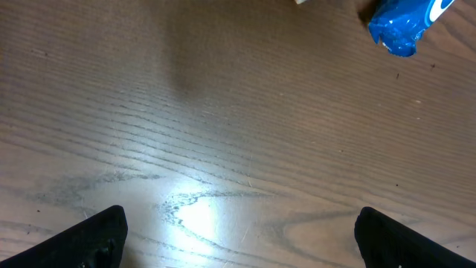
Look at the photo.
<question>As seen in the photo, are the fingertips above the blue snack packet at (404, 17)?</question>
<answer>No.</answer>
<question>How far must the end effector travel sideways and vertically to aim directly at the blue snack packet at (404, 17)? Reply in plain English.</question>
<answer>Aligning the claw with the blue snack packet at (404, 17) in the gripper's own frame takes 12.3 cm to the right and 7.2 cm up.</answer>
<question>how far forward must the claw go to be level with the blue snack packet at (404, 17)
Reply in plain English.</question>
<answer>Depth-wise, along the approach, the blue snack packet at (404, 17) lies in front of the fingers by 12.7 cm.</answer>
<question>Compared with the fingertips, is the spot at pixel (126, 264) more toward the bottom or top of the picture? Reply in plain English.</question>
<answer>The spot at pixel (126, 264) is closer to the bottom edge than the fingertips.</answer>
